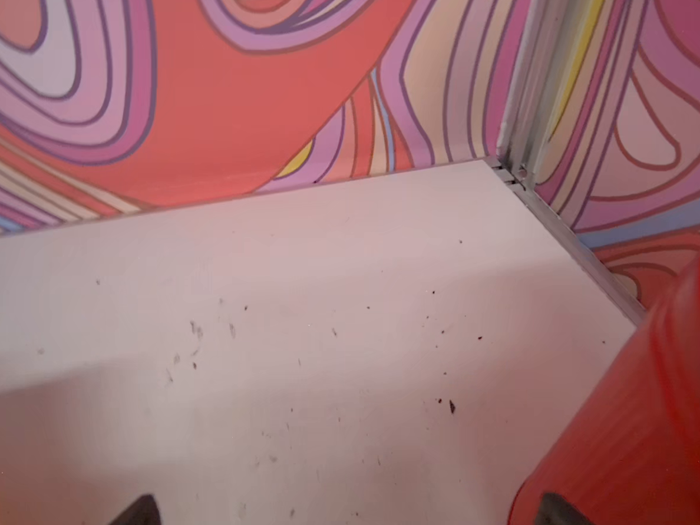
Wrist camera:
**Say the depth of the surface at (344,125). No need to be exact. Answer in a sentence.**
The camera is separated from the surface at (344,125) by 43 centimeters.

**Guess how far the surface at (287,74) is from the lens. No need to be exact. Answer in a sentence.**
Relative to the camera, the surface at (287,74) sits at a depth of 39 centimeters.

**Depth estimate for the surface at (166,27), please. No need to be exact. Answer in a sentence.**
The range from the camera to the surface at (166,27) is 34 centimeters.

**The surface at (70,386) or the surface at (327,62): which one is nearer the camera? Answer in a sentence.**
Between the surface at (70,386) and the surface at (327,62), the one closer to the camera is the surface at (70,386).

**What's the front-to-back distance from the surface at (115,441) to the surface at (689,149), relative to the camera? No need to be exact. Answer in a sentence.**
Along the optical axis, the surface at (689,149) is offset behind the surface at (115,441) by 7 centimeters.

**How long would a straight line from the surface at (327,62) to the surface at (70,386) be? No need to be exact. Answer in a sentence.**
A straight line from the surface at (327,62) to the surface at (70,386) would be 33 centimeters long.

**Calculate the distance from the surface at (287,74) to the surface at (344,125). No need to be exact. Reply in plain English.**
Straight-line distance, the surface at (287,74) to the surface at (344,125): 7 centimeters.

